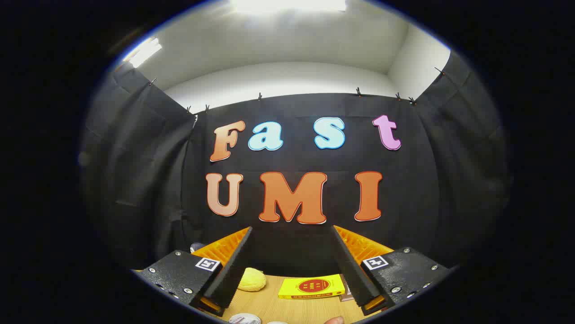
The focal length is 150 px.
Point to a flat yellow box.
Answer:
[311,287]

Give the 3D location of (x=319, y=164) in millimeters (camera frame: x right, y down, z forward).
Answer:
(145, -20, 792)

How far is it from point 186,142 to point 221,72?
1.782 meters

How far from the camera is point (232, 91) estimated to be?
1.557 meters

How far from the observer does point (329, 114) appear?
890mm

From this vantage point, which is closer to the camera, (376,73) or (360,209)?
(360,209)

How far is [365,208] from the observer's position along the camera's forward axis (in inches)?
26.53

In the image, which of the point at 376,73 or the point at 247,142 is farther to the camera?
the point at 376,73

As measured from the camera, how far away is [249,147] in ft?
2.945

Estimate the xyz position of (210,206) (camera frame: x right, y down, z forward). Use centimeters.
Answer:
(-53.0, 28.7, 82.5)

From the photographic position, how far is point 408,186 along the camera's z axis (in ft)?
2.165

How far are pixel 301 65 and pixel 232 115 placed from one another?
1.524 m

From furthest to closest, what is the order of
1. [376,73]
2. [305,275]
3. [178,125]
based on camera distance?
[376,73] > [178,125] > [305,275]

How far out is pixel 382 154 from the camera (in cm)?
74.9

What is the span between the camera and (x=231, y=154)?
90.9cm

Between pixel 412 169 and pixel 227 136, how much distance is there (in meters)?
1.264

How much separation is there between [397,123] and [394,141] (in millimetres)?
186

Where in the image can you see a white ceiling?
[278,45]

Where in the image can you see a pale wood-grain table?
(269, 306)

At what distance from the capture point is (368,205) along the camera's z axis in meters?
0.676
